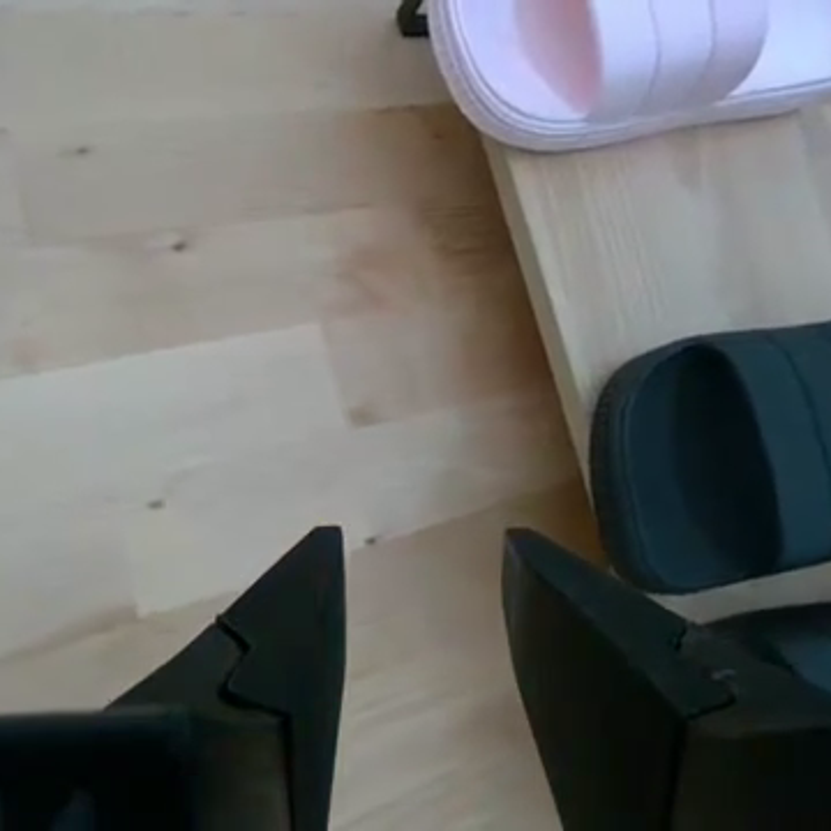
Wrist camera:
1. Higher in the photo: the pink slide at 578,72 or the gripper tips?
the pink slide at 578,72
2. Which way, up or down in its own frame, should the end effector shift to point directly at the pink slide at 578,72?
up
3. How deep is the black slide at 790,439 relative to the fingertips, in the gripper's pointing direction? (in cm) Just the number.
15
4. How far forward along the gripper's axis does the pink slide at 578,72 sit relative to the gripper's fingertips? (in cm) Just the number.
21
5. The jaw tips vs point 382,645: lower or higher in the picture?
higher
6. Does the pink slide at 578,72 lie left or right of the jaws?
right
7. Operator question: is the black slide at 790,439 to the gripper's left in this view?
no
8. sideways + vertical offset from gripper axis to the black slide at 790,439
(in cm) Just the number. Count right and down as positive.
[14, 4]
